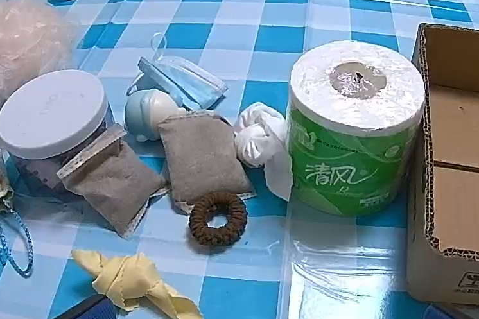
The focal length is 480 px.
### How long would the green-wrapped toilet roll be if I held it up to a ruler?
133 mm

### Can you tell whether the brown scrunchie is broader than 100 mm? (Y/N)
N

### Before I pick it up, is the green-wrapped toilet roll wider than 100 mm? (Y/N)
N

